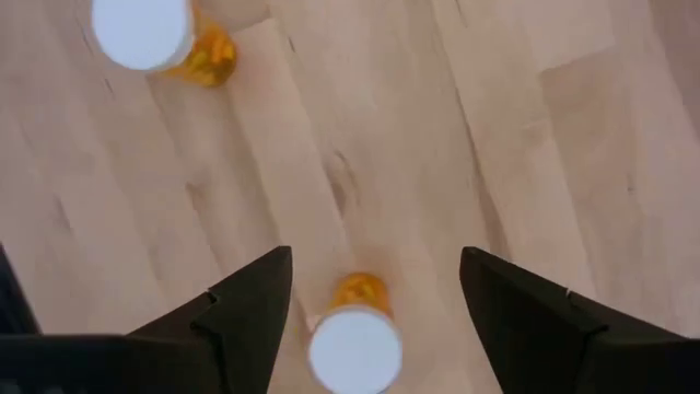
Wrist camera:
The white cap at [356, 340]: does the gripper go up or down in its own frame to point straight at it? down
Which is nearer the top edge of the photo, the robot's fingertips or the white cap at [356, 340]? the robot's fingertips
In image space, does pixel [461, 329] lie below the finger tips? yes
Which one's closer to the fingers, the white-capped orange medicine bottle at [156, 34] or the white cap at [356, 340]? the white cap
